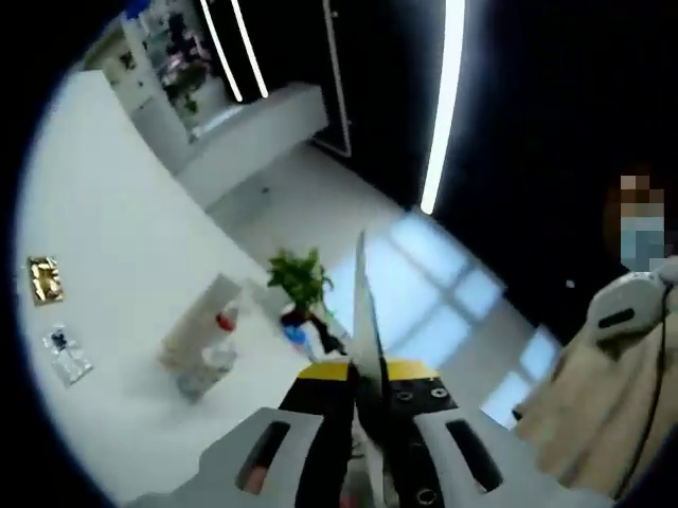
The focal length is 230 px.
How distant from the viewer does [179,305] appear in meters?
0.356

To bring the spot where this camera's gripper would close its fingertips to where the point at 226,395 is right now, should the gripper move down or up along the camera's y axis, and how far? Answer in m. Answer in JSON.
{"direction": "down", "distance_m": 0.195}

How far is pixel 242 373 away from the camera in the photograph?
1.343 ft

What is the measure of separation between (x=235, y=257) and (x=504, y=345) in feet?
8.996

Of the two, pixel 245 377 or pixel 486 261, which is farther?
pixel 486 261

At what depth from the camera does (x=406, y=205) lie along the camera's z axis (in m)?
2.844

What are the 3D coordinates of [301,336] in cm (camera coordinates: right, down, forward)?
(-27.0, 34.5, 96.1)

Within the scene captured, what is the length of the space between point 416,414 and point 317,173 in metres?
3.396

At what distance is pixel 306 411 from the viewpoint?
0.064 m

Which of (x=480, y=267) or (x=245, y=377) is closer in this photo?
(x=245, y=377)

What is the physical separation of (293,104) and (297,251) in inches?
73.67

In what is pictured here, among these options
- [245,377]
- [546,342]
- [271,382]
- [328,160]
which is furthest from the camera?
[328,160]

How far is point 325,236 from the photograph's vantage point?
2.704m

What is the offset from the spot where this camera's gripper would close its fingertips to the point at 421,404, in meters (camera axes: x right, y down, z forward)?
(0.024, 0.001, -0.058)

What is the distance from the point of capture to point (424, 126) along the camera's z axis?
2.239m

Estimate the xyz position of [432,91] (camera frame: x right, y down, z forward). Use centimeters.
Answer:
(77.5, -181.7, 182.4)

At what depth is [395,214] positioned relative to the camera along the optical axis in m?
2.812

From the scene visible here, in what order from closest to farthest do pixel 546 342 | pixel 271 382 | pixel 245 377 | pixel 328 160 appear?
pixel 245 377
pixel 271 382
pixel 546 342
pixel 328 160

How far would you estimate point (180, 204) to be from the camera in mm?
689

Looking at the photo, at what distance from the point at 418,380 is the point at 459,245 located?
9.257 ft

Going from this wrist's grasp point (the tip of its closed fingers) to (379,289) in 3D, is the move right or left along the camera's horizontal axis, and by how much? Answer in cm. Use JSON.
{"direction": "right", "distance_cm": 21.2}

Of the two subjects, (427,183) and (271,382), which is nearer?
(271,382)

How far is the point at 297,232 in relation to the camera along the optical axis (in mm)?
2733

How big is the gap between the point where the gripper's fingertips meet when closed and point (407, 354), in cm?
230.5

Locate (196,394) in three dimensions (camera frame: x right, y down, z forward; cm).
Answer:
(-25.6, 20.8, 23.1)

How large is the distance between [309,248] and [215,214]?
5.624 feet

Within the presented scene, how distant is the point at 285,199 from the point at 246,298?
239.4 cm
